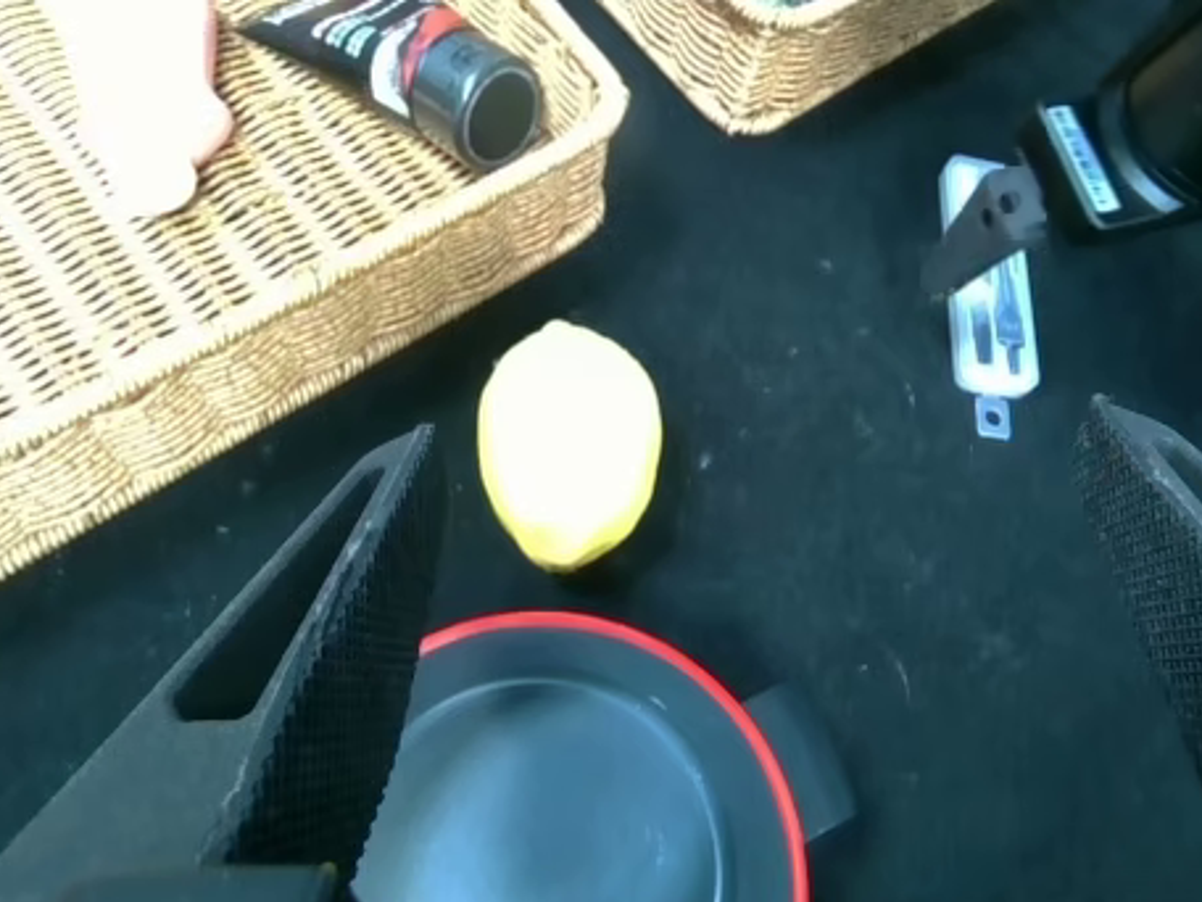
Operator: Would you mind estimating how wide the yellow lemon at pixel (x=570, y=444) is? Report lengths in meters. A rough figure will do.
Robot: 0.07 meters, roughly.
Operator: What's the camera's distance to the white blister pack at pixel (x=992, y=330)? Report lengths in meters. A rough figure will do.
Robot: 0.39 meters, roughly.
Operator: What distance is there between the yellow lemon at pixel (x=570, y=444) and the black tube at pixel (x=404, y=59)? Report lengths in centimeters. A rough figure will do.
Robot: It comes to 18 centimeters.
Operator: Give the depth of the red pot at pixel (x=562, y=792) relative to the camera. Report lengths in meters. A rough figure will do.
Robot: Looks like 0.29 meters.
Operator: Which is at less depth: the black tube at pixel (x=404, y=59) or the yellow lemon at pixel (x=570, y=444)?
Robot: Pretty sure it's the yellow lemon.
